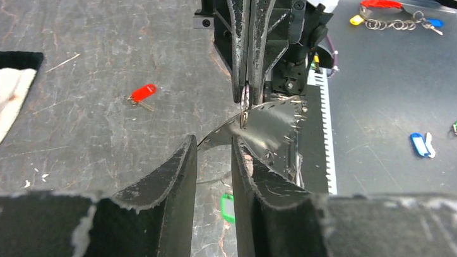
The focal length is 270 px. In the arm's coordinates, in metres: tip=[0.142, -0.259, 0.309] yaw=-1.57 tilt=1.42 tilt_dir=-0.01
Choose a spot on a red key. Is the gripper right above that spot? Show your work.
Red key: pixel (146, 91)
Where the gripper would land: (201, 222)
Offset right in the image ≈ -0.106 m
Offset up in the image ≈ 0.224 m
Image right, in the arm's axes = (cos(yaw), sin(yaw)) = (cos(-1.57), sin(-1.57)) = (0.001, -1.000)
Image up, in the arm's axes = (-sin(yaw), cos(yaw)) = (1.000, 0.001)
Move = offset right × image right + offset up × image up = -0.106 × (0.001, -1.000) + 0.224 × (1.000, 0.001) = (0.224, 0.106) m
Goal = tip + move = (0.142, -0.259) + (0.224, 0.106) = (0.366, -0.153) m
Distance to move = √(0.224² + 0.106²) = 0.248 m
Lined up (within 0.02 m)? 0.248 ≥ 0.02, so no
